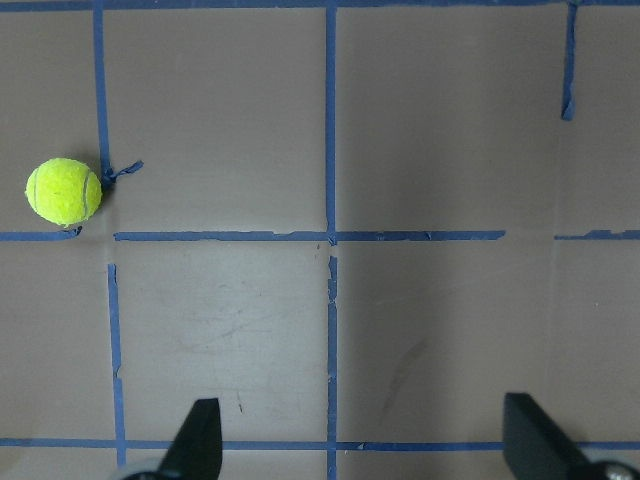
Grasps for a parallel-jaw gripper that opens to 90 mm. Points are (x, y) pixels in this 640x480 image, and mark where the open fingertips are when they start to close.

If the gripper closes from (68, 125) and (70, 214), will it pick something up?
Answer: No

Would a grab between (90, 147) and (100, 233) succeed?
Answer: No

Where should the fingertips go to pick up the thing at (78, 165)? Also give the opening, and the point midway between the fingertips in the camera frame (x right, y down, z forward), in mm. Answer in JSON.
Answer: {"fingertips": [[67, 147], [72, 234]], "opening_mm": 87, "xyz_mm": [-256, -51, 469]}

